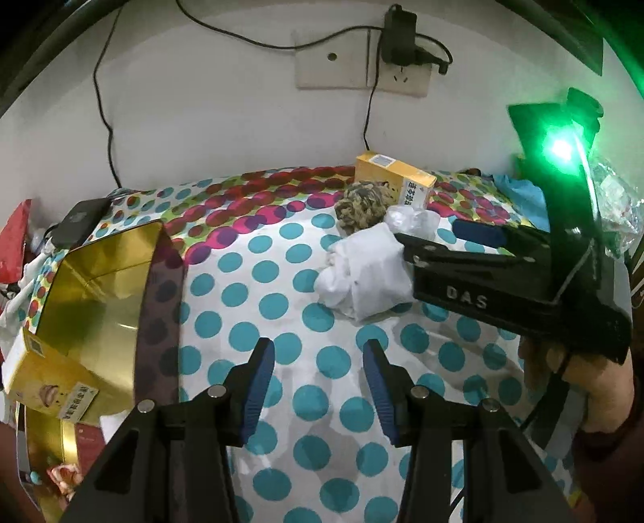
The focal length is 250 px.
Input: Guess how far the surface at (227, 139) is from the lens. Use cm.
Output: 28.2
Input: Estimate the real-world distance between the surface at (496, 237) and the surface at (360, 204). Use cm.
Output: 12.3
Input: Between the surface at (366, 139) and the surface at (496, 237), which is at greater depth?
Output: surface at (366, 139)
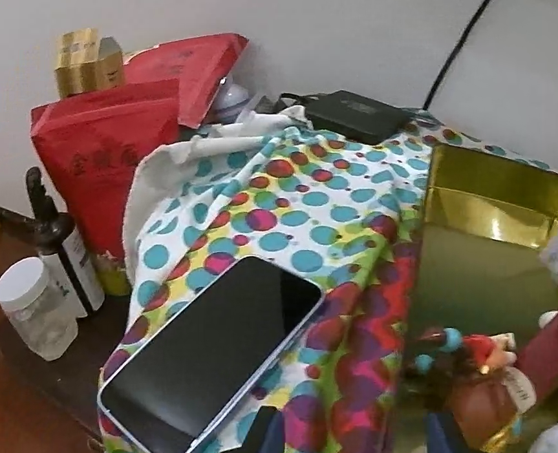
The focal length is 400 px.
Input: Guess how far the surface at (502, 111) is from the lens. Use cm.
Output: 45.3
Input: Estimate the real-world distance between the surface at (511, 26) and the surface at (352, 318). Use cm.
Output: 41.8
Input: Between the surface at (480, 355) and the surface at (40, 324), which is at greater depth?
Output: surface at (40, 324)
